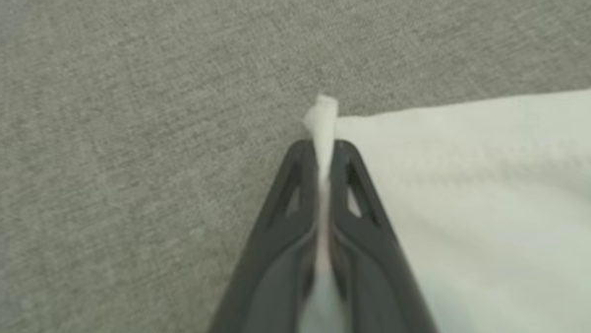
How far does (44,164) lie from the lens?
11.6cm

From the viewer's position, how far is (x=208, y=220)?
0.107 metres

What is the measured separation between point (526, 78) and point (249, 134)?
0.072m

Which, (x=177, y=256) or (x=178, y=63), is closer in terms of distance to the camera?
(x=177, y=256)

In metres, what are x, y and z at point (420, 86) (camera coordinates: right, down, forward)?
(0.032, -0.021, 0.121)

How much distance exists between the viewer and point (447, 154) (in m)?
0.110

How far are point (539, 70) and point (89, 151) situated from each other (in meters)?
0.115

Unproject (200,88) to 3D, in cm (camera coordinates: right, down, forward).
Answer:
(-2.5, -2.0, 12.4)

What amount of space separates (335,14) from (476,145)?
0.180ft

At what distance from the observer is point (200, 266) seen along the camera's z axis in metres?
0.103

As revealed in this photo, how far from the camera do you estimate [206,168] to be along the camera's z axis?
0.370ft

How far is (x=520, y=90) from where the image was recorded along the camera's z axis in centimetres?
11.8

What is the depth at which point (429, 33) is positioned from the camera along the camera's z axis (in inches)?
5.06

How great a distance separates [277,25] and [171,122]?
41mm

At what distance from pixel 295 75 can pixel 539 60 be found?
6.4 cm

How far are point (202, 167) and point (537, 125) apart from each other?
0.080 metres

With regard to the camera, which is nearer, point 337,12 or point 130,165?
point 130,165

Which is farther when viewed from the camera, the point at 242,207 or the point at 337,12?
the point at 337,12

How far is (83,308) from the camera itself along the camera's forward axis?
0.328 feet

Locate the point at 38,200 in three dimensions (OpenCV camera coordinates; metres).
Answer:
(-0.059, 0.008, 0.111)

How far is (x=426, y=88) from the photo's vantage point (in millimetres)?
120
